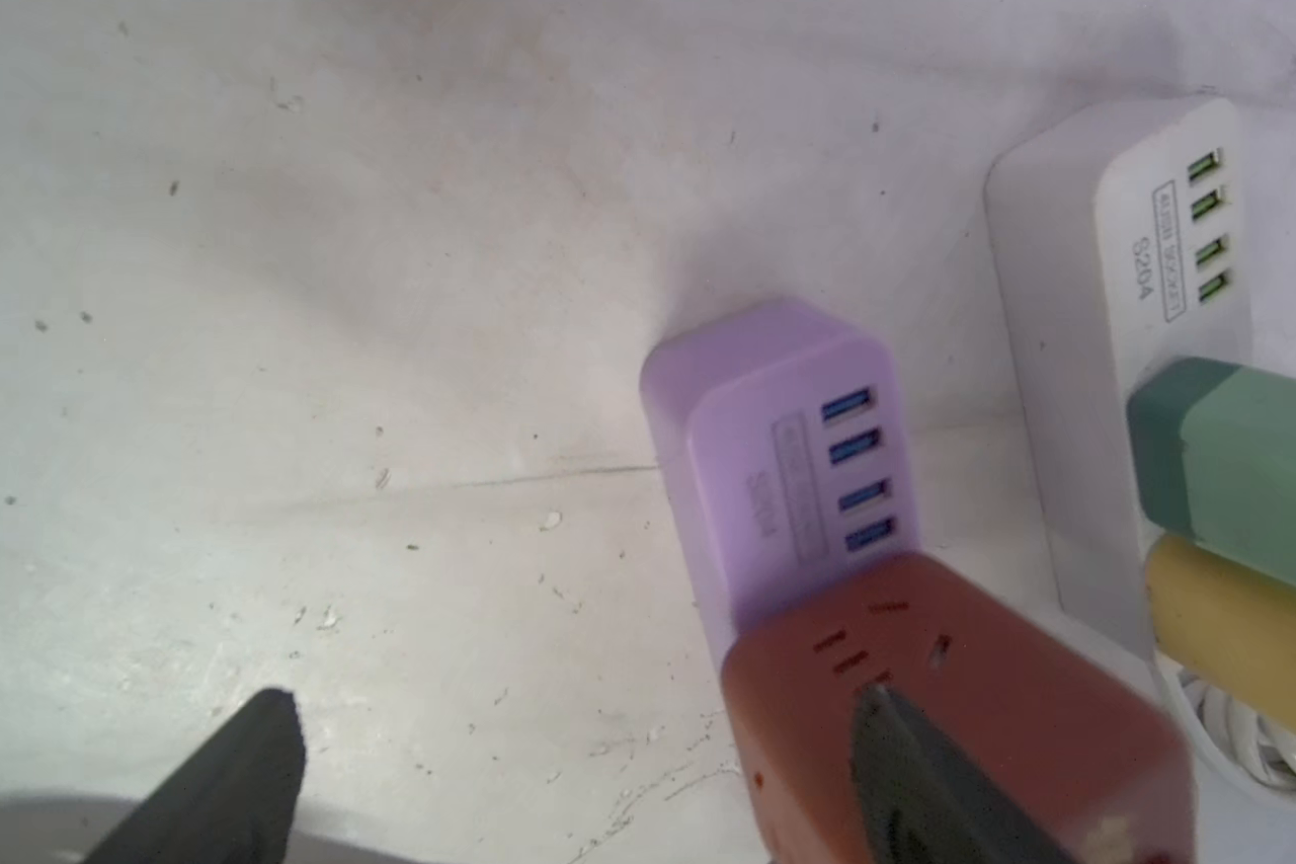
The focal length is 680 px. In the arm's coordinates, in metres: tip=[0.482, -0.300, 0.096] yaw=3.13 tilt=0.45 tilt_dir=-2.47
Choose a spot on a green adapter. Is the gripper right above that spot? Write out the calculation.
Green adapter: at (1282, 470)
Going straight down, the gripper lands at: (487, 515)
Error right in the picture ~ 0.172 m
Error up in the picture ~ 0.010 m
Picture right, in the arm's axes = (cos(yaw), sin(yaw)) = (cos(3.13), sin(3.13)) = (-1.000, 0.012)
Picture up, in the arm's axes = (-sin(yaw), cos(yaw)) = (-0.012, -1.000)
Move = error right * picture right + error up * picture up = 0.172 * (-1.000, 0.012) + 0.010 * (-0.012, -1.000) = (-0.172, -0.008) m
Target = tip + move = (0.482, -0.300) + (-0.172, -0.008) = (0.310, -0.308) m
Distance to move = sqrt((-0.172)**2 + (-0.008)**2) = 0.172 m
Lined up (within 0.02 m)? 0.172 >= 0.02, so no
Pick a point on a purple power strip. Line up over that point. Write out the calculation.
Purple power strip: at (767, 437)
Going straight down, the gripper lands at: (487, 515)
Error right in the picture ~ 0.053 m
Error up in the picture ~ 0.022 m
Picture right, in the arm's axes = (cos(yaw), sin(yaw)) = (cos(3.13), sin(3.13)) = (-1.000, 0.012)
Picture up, in the arm's axes = (-sin(yaw), cos(yaw)) = (-0.012, -1.000)
Move = error right * picture right + error up * picture up = 0.053 * (-1.000, 0.012) + 0.022 * (-0.012, -1.000) = (-0.053, -0.021) m
Target = tip + move = (0.482, -0.300) + (-0.053, -0.021) = (0.429, -0.321) m
Distance to move = sqrt((-0.053)**2 + (-0.021)**2) = 0.057 m
Already lined up (within 0.02 m)? 0.057 >= 0.02, so no
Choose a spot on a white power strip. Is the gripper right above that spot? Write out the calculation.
White power strip: at (1050, 331)
Going straight down, the gripper lands at: (487, 515)
Error right in the picture ~ 0.158 m
Error up in the picture ~ 0.034 m
Picture right, in the arm's axes = (cos(yaw), sin(yaw)) = (cos(3.13), sin(3.13)) = (-1.000, 0.012)
Picture up, in the arm's axes = (-sin(yaw), cos(yaw)) = (-0.012, -1.000)
Move = error right * picture right + error up * picture up = 0.158 * (-1.000, 0.012) + 0.034 * (-0.012, -1.000) = (-0.158, -0.032) m
Target = tip + move = (0.482, -0.300) + (-0.158, -0.032) = (0.324, -0.332) m
Distance to move = sqrt((-0.158)**2 + (-0.032)**2) = 0.161 m
Lined up (within 0.02 m)? 0.161 >= 0.02, so no
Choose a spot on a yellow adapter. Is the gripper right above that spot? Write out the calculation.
Yellow adapter: at (1271, 648)
Going straight down, the gripper lands at: (487, 515)
Error right in the picture ~ 0.189 m
Error up in the picture ~ -0.039 m
Picture right, in the arm's axes = (cos(yaw), sin(yaw)) = (cos(3.13), sin(3.13)) = (-1.000, 0.012)
Picture up, in the arm's axes = (-sin(yaw), cos(yaw)) = (-0.012, -1.000)
Move = error right * picture right + error up * picture up = 0.189 * (-1.000, 0.012) + (-0.039) * (-0.012, -1.000) = (-0.189, 0.041) m
Target = tip + move = (0.482, -0.300) + (-0.189, 0.041) = (0.293, -0.259) m
Distance to move = sqrt((-0.189)**2 + 0.041**2) = 0.193 m
Lined up (within 0.02 m)? 0.193 >= 0.02, so no
